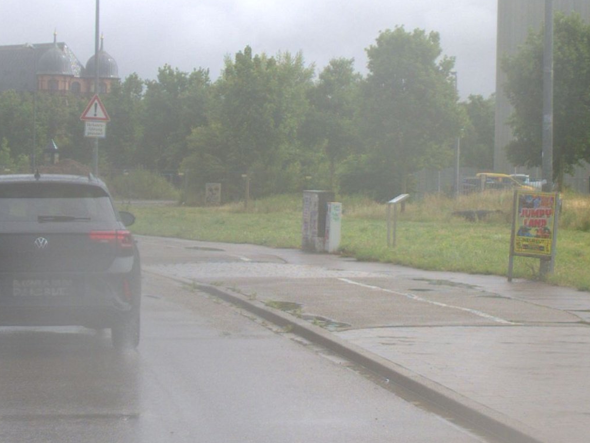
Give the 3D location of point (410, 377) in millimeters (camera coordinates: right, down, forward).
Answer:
(861, 1154, 15101)

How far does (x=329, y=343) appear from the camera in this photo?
1867 cm

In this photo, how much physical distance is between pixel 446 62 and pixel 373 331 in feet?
180

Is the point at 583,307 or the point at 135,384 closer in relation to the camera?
the point at 135,384

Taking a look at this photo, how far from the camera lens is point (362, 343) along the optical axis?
1757 centimetres

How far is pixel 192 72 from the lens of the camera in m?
56.0

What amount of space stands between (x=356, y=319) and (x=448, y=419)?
24.4ft

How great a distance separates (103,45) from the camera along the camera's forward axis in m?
56.0

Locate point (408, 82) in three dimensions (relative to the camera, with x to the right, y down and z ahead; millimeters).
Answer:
(4114, -5002, 73391)

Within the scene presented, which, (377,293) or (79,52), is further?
(79,52)

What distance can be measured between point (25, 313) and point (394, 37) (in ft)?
188

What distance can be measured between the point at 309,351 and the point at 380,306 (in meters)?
4.73

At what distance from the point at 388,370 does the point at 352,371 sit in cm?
45

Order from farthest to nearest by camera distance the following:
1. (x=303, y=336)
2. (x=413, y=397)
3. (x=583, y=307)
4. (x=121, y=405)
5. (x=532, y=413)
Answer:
(x=583, y=307), (x=303, y=336), (x=121, y=405), (x=413, y=397), (x=532, y=413)

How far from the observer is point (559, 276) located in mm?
27792

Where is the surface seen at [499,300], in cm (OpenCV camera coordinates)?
(234, 89, 2330)

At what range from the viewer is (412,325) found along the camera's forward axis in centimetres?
1944

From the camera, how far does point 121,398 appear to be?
1648cm

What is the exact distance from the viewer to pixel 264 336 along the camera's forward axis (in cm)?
1926

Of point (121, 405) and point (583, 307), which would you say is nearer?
point (121, 405)

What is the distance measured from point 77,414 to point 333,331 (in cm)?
327

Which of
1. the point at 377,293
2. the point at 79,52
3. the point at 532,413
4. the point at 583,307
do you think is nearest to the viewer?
the point at 532,413

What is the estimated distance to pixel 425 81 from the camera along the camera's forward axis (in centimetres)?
7378
